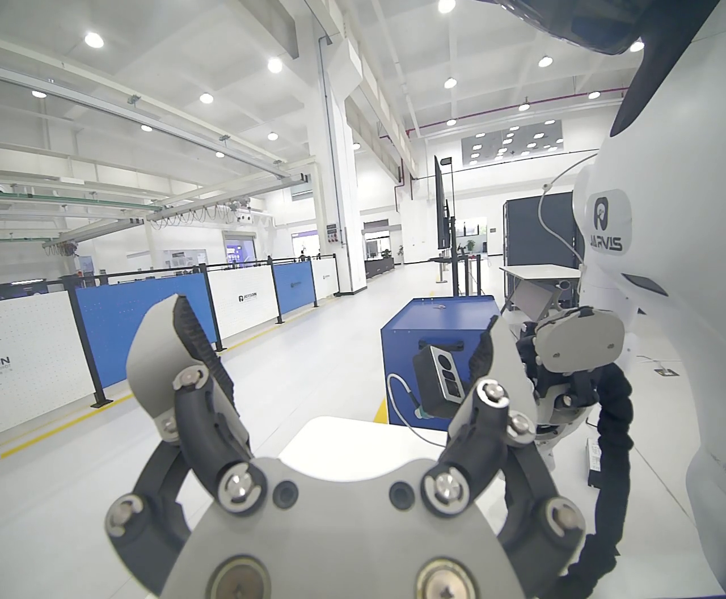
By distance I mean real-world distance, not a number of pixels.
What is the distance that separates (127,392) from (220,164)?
203.00 inches

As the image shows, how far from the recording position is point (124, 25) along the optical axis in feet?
8.971

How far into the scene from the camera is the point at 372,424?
2.521 ft

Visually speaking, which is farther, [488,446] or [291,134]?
[291,134]

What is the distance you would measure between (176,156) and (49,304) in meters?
4.589

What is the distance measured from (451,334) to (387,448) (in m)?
0.400

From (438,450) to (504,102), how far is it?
24.800 feet

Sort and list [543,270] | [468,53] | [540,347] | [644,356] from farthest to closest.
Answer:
[468,53] > [543,270] > [644,356] > [540,347]

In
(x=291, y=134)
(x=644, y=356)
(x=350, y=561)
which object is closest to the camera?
(x=350, y=561)

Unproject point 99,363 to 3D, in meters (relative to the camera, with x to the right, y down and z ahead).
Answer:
(-2.268, 0.546, 2.365)

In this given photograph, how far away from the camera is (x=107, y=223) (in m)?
5.269

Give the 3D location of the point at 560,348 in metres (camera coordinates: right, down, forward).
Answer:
(0.151, 0.031, 0.186)

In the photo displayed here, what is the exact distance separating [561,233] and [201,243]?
21.909ft

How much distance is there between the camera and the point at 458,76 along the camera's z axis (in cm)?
488.4

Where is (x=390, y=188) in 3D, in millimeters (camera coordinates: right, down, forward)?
(1205, -3193, 7433)

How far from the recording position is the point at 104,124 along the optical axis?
395.4 centimetres

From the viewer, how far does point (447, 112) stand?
610.1 centimetres

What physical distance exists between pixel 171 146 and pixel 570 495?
22.813 ft

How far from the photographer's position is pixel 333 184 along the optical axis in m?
5.437

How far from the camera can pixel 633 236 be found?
0.679ft

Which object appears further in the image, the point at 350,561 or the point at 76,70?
the point at 76,70

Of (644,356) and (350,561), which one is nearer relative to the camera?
(350,561)

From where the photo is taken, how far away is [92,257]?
5.135 metres
